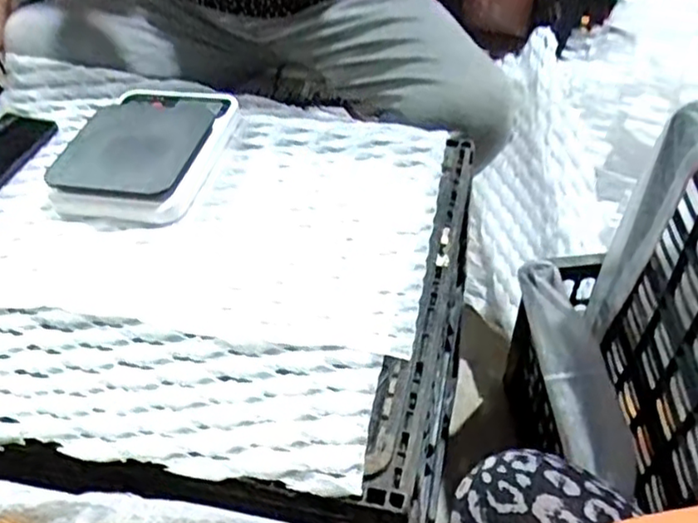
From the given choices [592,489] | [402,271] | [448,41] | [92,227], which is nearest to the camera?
[592,489]

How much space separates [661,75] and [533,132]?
20.4 cm

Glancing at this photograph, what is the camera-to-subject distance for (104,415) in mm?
515

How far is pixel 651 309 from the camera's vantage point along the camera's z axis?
0.706 meters

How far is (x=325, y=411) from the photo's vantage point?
0.494m

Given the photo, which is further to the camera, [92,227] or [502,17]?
[502,17]

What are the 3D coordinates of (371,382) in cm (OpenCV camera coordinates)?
(1.7, 9.3, 51.2)

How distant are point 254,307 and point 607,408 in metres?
0.477

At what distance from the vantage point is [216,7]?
37.64 inches

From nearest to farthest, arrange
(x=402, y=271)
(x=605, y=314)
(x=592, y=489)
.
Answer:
(x=592, y=489) < (x=402, y=271) < (x=605, y=314)

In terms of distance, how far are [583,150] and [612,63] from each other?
0.172 metres

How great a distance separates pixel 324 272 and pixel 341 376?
0.110 m

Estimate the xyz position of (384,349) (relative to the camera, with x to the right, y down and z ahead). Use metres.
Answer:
(0.028, 0.070, 0.528)

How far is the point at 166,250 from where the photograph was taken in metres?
0.624

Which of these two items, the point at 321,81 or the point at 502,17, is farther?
the point at 502,17

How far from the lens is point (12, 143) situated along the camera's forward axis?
0.763 m

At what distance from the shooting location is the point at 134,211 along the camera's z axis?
0.638 metres

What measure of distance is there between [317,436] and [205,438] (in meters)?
0.084

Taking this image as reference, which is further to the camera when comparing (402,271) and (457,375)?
(457,375)

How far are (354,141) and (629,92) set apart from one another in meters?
0.517

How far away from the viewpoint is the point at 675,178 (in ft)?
1.915

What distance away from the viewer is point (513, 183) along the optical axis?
1.060 m

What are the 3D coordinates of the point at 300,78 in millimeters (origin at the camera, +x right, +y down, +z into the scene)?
(-80, -300, 1085)
